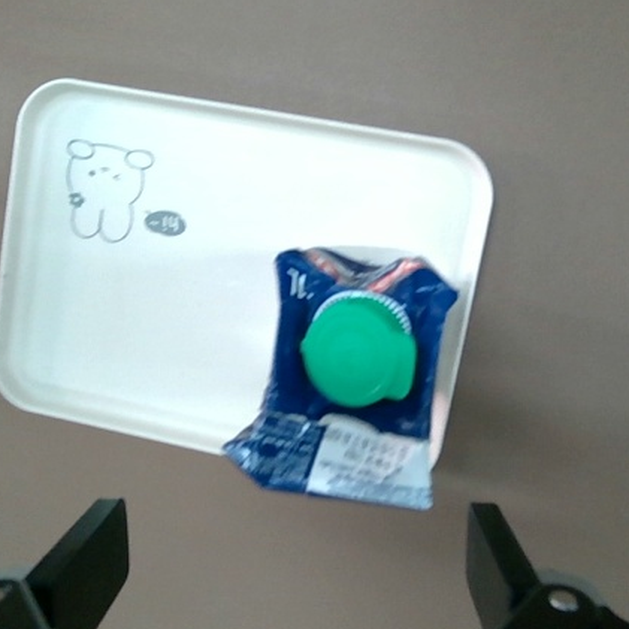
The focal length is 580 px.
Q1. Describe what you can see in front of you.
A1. A white tray with rounded corners lies on a plain greyish-brown surface, with a simple cartoon animal drawn near one corner. A blue carton with a green screw cap is on the tray, seen from above. Two black fingers of my gripper show at the bottom of the view.

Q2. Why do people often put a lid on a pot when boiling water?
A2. A lid traps heat, so the water boils faster and uses less energy.

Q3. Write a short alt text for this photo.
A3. A blue carton with a green cap sits on a white tray decorated with a cartoon animal, between two dark gripper fingers.

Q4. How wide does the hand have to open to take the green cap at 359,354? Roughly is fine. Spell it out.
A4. Three centimetres.

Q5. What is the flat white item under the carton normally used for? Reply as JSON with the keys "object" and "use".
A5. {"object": "tray", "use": "holding and carrying items such as food or drinks"}

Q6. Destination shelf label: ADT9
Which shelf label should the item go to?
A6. Shelf ADT9

